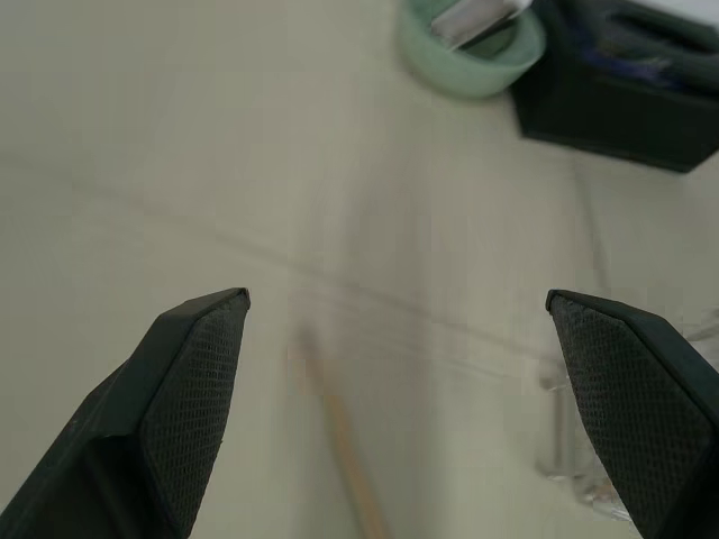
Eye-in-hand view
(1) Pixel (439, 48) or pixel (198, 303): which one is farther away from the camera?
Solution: pixel (439, 48)
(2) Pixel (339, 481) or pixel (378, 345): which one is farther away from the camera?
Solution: pixel (378, 345)
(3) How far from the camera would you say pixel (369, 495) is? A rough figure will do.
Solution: around 22cm
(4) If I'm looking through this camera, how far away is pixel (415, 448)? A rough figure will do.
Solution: around 24cm
